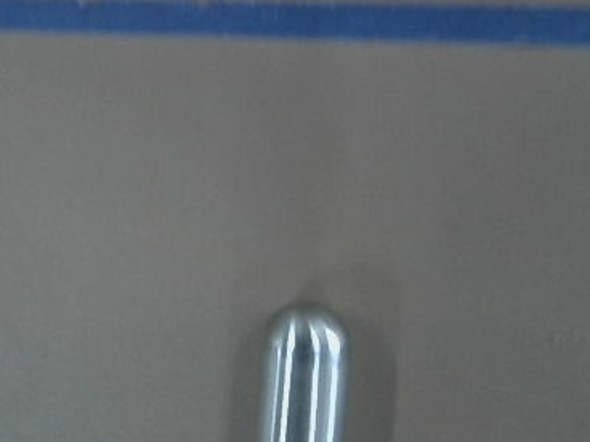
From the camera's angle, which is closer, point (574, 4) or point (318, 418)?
point (574, 4)

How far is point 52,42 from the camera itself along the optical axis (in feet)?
0.67

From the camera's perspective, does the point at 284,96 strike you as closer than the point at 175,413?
Yes

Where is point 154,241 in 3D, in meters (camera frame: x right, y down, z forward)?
(-0.041, 0.006, 0.216)

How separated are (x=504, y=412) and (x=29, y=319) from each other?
143 millimetres

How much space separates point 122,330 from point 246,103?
0.08m

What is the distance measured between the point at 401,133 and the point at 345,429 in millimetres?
90

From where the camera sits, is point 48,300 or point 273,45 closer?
point 273,45

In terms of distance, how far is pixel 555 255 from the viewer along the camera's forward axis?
0.21 meters

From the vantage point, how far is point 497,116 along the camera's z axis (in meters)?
0.20

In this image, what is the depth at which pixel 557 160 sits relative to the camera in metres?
0.20

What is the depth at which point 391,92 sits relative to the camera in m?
0.20

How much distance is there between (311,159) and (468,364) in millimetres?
73

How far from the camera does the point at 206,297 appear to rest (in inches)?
8.64

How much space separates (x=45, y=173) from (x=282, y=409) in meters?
0.10

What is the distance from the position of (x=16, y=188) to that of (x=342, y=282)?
3.92 inches

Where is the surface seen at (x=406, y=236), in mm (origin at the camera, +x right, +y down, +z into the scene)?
(31, 4, 210)

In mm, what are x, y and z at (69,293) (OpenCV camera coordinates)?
(-68, 22, 223)

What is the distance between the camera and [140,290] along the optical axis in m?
0.22

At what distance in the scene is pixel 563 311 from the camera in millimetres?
211

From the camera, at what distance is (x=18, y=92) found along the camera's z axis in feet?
0.68
